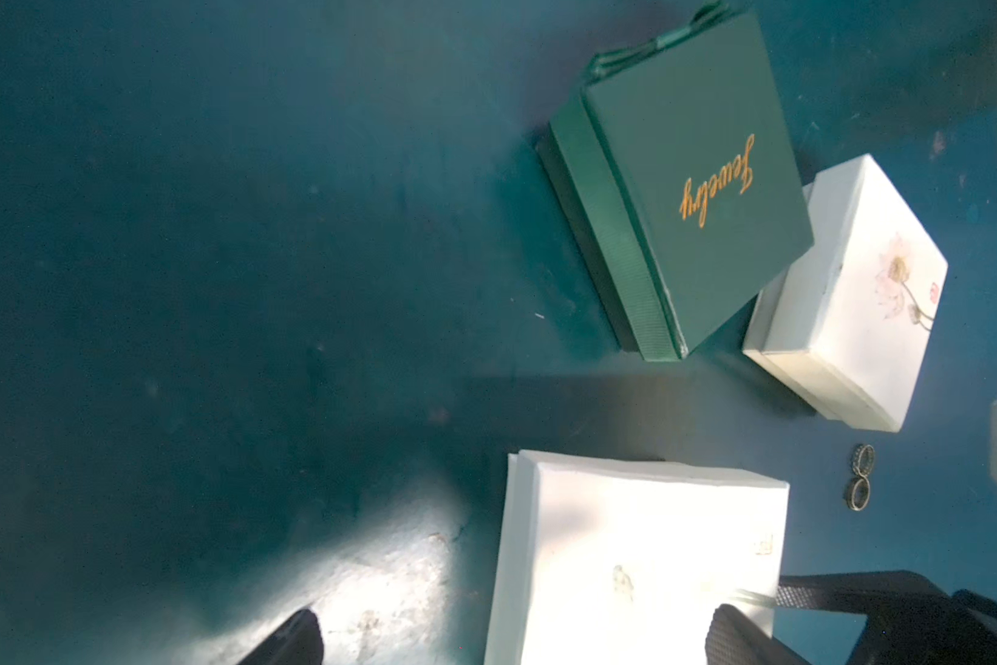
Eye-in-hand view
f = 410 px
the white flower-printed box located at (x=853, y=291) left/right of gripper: right
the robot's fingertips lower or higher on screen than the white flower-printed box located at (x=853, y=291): lower
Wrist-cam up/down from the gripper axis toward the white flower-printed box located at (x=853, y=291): up
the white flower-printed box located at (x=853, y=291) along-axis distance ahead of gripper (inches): 4.2
